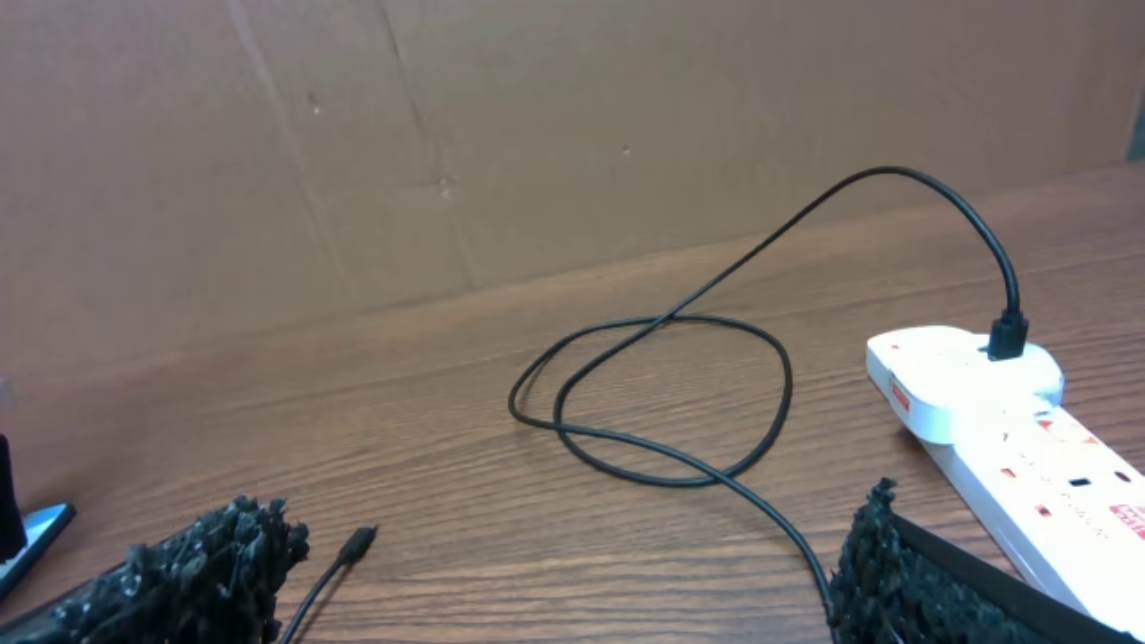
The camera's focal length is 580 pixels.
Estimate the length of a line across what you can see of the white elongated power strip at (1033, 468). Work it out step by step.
True span ~ 6.8 cm
Edge pixels: (975, 514), (1085, 429)
Span in pixels = sqrt((1085 - 975)**2 + (514 - 429)**2) = 139 px
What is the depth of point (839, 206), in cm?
59.4
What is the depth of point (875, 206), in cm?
59.1
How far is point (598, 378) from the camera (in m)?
0.448
